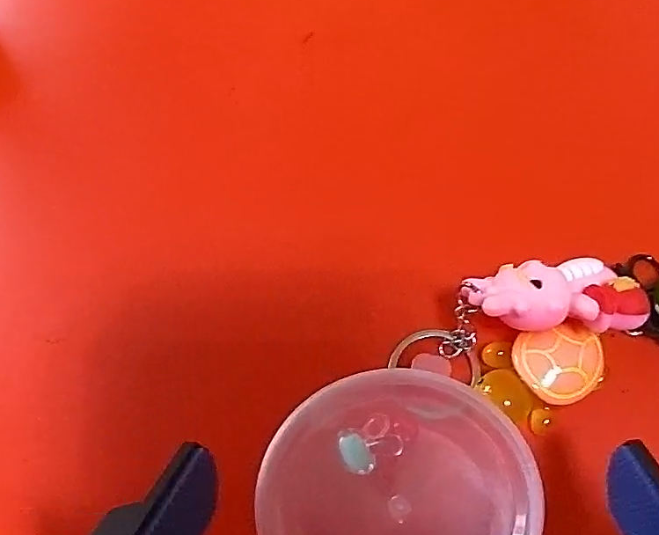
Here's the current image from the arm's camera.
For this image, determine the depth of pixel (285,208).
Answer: Its depth is about 16.9 centimetres.
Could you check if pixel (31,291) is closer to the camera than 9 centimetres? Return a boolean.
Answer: False
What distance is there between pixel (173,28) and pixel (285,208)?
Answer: They're about 12.2 centimetres apart.
